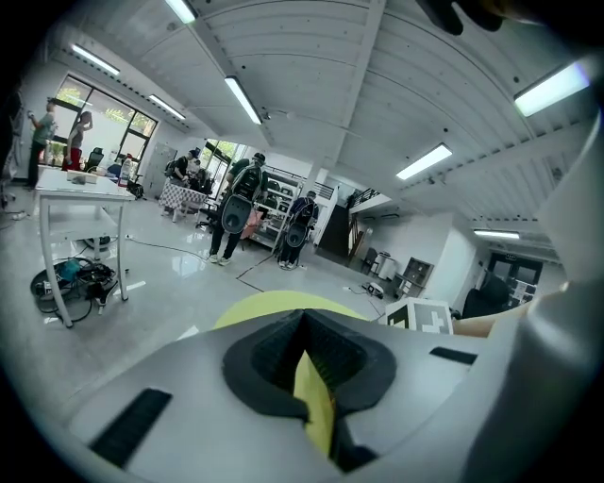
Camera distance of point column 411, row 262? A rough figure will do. roughly 11 feet
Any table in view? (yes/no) yes
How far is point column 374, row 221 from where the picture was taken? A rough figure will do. roughly 20 feet
